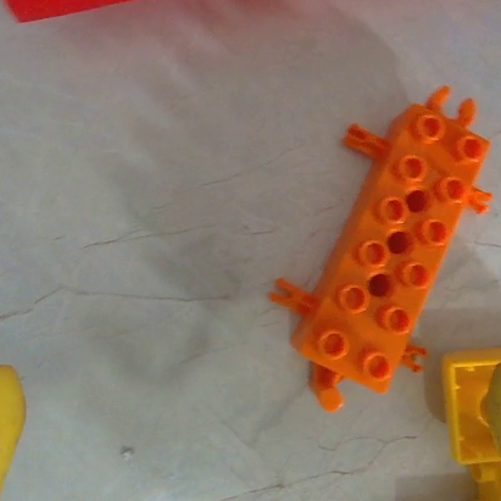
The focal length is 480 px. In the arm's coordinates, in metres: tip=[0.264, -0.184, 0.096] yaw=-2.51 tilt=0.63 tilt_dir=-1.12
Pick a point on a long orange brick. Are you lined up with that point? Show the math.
Long orange brick: pixel (394, 251)
Where the gripper would land if lowered vertically: (225, 345)
Gap right in the image ≈ 0.057 m
Gap up in the image ≈ 0.032 m
Image right, in the arm's axes = (cos(yaw), sin(yaw)) = (cos(-2.51), sin(-2.51)) = (-0.807, -0.590)
Image up, in the arm's axes = (-sin(yaw), cos(yaw)) = (0.590, -0.807)
Move = gap right × image right + gap up × image up = 0.057 × (-0.807, -0.590) + 0.032 × (0.590, -0.807) = (-0.027, -0.059) m
Goal = tip + move = (0.264, -0.184) + (-0.027, -0.059) = (0.237, -0.243) m
Length of the move = √((-0.027)² + (-0.059)²) = 0.065 m
Lined up (within 0.02 m)? 0.065 ≥ 0.02, so no
